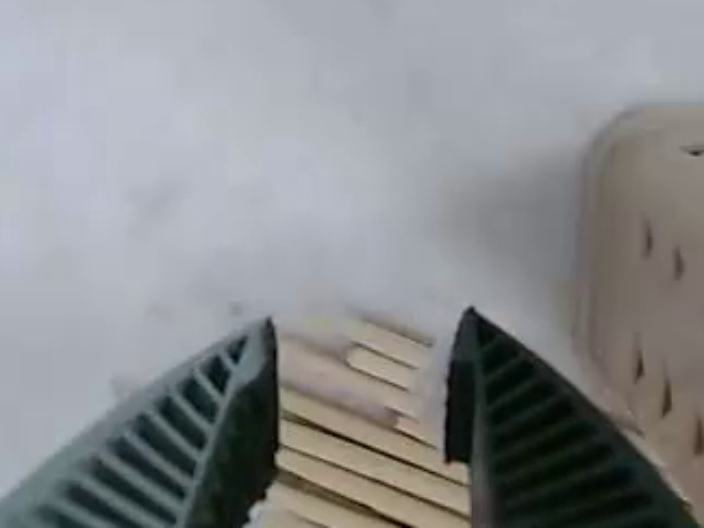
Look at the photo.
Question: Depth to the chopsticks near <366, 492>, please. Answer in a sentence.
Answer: It's roughly 248 mm from the lens.

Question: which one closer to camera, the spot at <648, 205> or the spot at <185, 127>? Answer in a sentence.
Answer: The spot at <648, 205> is closer.

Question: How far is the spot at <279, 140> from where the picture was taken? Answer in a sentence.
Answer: It's about 225 mm away.

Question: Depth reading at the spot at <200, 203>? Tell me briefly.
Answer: About 228 mm.

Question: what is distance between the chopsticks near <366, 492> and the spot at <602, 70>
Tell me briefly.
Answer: 115 mm

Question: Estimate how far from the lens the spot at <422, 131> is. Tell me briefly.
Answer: Maybe 226 mm.

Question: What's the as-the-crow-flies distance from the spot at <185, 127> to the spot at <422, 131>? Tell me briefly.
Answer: Straight line: 54 mm.

